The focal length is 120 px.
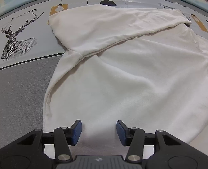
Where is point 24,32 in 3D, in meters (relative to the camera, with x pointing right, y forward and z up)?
(-0.231, 0.275, 0.158)

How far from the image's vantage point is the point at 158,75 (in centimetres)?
22.6

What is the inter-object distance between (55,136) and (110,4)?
40.6 cm

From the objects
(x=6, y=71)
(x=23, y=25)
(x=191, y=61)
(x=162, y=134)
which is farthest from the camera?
(x=23, y=25)

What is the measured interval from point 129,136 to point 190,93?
8.21 inches

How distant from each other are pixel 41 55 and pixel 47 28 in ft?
0.313

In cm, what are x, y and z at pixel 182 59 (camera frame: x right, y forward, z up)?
(19.8, 25.3, 6.8)

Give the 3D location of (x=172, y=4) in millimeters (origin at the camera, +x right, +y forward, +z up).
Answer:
(319, 397, 376)

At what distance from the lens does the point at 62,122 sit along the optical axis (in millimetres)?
183

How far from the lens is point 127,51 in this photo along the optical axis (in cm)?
24.7

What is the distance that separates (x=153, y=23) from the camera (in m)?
0.297

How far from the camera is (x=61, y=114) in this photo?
0.622 ft

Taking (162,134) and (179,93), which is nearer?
(162,134)

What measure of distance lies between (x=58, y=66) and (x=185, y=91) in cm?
26.6

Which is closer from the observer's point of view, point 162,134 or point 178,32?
point 162,134

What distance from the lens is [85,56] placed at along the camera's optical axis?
8.85 inches

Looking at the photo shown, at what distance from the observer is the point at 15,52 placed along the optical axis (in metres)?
0.244

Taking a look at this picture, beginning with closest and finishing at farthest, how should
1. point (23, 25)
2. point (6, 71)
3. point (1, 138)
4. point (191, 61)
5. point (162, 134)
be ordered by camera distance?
1. point (162, 134)
2. point (1, 138)
3. point (6, 71)
4. point (191, 61)
5. point (23, 25)

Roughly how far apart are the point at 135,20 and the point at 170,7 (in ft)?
0.874

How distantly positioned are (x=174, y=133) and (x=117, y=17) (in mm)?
291

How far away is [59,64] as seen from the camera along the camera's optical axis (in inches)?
8.65

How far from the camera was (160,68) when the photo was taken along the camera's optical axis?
23.1 cm

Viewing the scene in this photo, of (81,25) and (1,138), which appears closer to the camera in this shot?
(1,138)
